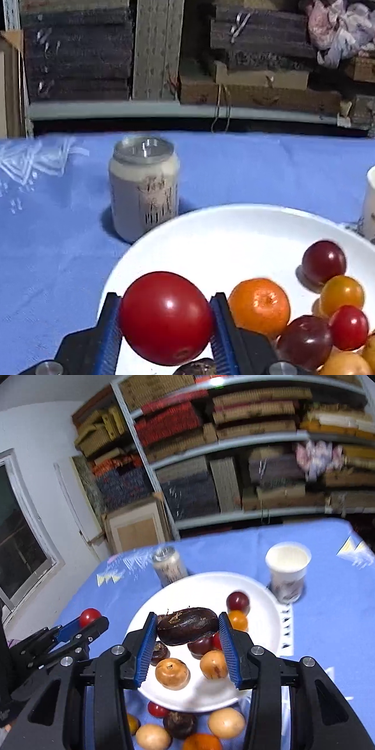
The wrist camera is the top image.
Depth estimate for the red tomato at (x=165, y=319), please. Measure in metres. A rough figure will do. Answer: 0.10 m
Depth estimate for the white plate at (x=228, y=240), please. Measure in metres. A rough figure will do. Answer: 0.32 m
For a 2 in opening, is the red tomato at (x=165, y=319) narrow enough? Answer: Yes
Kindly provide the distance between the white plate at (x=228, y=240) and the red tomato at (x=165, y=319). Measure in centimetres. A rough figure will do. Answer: 23 cm
